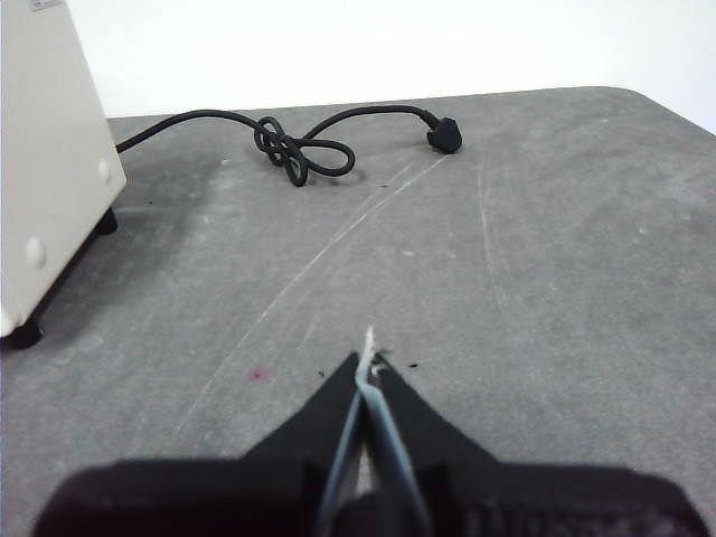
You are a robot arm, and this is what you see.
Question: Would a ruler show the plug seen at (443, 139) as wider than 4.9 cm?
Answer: No

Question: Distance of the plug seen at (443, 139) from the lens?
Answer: 535 mm, roughly.

